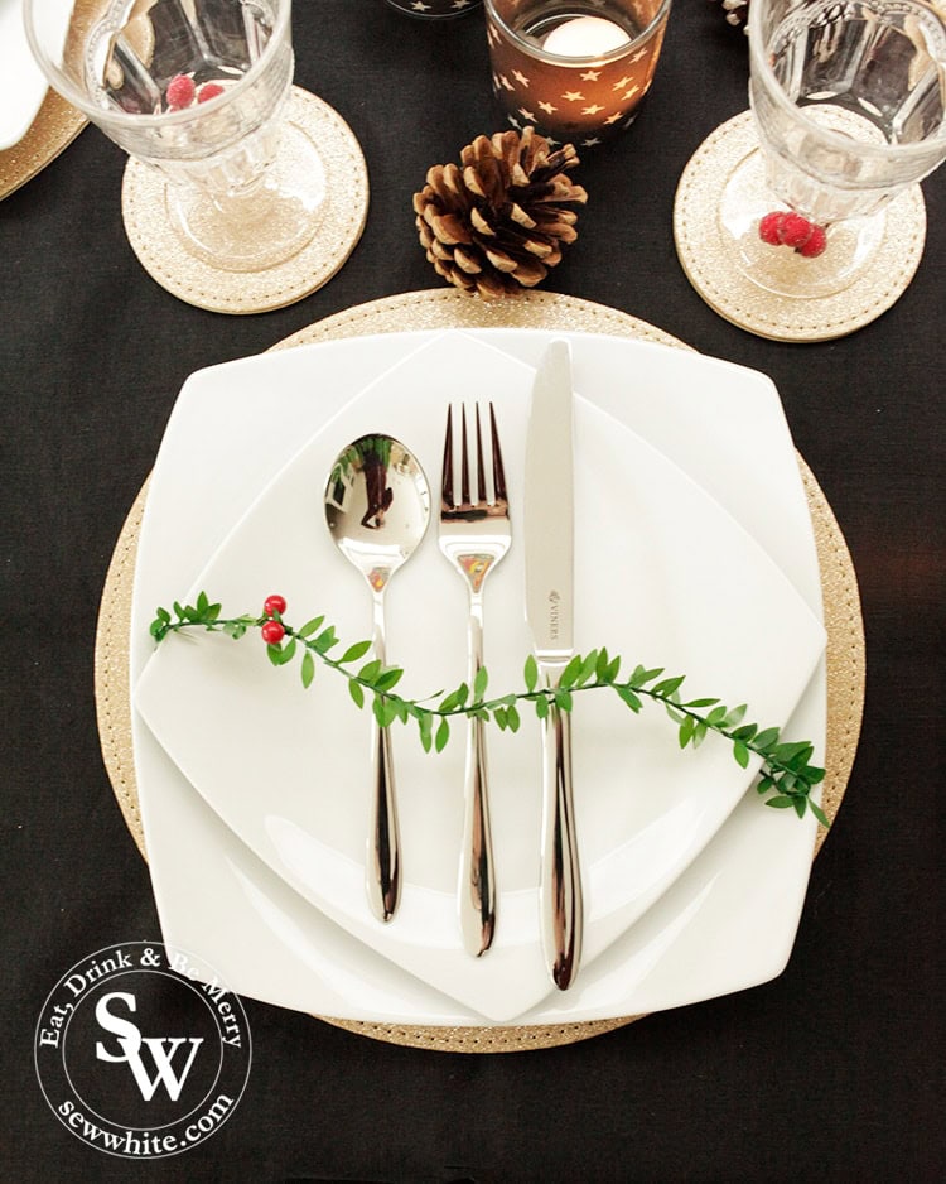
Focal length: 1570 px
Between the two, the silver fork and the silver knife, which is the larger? The silver knife
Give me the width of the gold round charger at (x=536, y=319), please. 31.1 cm
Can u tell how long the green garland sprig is 24.5 cm
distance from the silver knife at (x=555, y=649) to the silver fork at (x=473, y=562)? 4.8 cm
